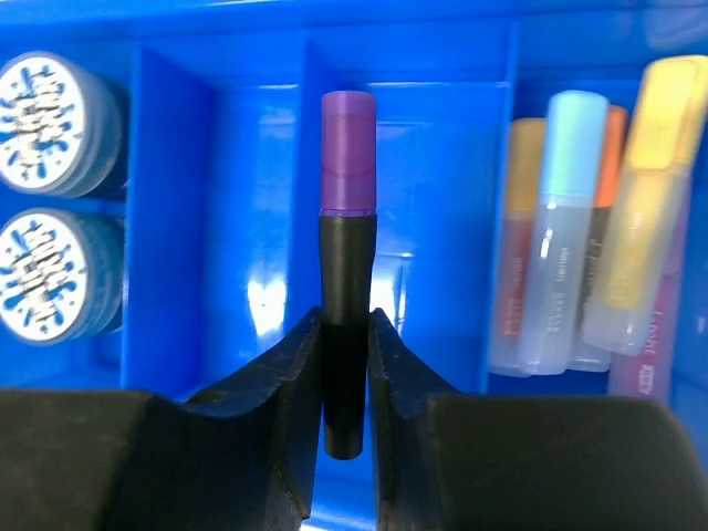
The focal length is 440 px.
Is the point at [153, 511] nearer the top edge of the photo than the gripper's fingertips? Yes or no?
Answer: no
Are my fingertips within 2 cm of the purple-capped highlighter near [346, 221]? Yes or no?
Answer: no
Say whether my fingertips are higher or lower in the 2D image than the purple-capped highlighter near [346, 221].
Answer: lower
